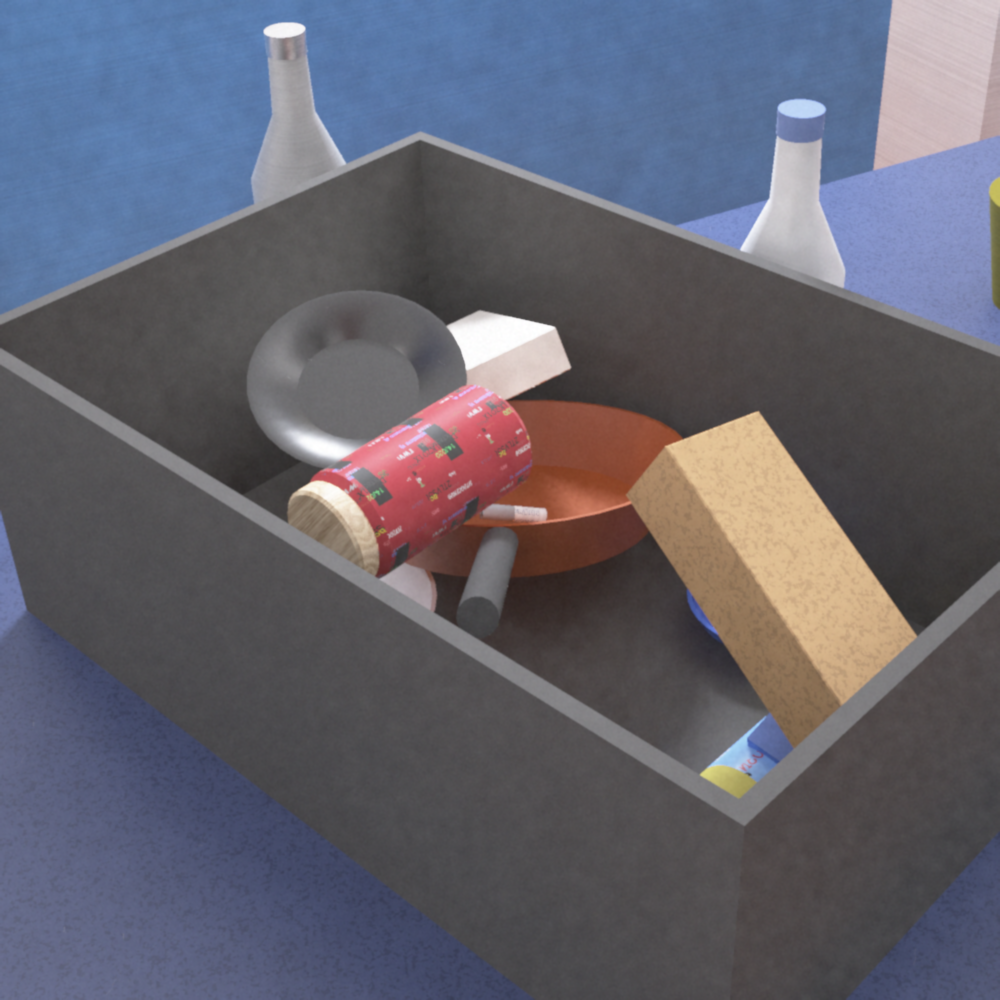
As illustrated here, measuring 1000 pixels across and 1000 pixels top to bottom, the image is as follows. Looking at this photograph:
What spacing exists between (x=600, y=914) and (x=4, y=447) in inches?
19.56

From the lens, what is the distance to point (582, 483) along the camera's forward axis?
1145 millimetres

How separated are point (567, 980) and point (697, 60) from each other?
1.175 metres

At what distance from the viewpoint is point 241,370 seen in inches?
46.03

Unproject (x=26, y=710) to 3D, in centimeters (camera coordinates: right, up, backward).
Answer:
(-30.5, -13.6, -104.1)

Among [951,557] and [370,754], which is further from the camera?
[951,557]

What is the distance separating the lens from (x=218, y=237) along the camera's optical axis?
43.48 inches

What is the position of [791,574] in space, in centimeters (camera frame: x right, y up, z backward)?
(15.4, -3.9, -85.3)

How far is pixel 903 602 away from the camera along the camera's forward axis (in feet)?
3.535

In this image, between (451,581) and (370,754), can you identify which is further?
(451,581)

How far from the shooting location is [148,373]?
3.629 ft

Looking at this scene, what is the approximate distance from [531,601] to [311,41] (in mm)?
671

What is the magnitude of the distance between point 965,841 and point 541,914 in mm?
252

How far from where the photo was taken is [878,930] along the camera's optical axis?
0.838 meters

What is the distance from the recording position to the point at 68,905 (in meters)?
0.910

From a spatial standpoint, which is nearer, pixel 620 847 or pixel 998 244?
pixel 620 847

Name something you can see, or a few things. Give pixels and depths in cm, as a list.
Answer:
- box (770, 570): 84.9 cm
- plate (349, 372): 105.5 cm

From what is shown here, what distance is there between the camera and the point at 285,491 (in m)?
1.223
